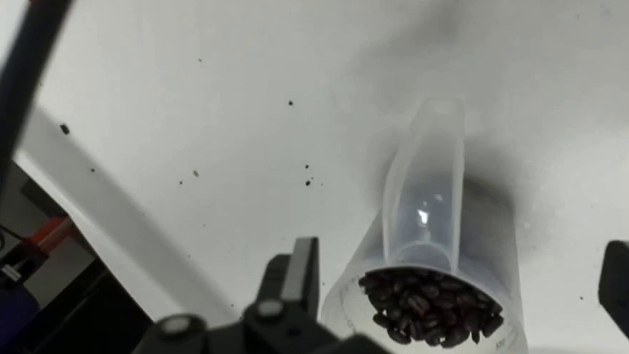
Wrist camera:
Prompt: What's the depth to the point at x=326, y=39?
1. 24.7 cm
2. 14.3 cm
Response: 1

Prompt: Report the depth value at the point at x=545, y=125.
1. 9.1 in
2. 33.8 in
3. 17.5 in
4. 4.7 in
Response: 1

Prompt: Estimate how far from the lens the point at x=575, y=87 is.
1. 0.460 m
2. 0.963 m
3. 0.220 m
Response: 3

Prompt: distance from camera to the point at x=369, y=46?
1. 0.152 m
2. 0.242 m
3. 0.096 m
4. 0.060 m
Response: 2

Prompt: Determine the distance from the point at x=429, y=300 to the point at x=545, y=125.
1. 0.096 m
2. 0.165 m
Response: 1

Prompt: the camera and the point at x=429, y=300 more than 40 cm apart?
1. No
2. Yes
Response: 1

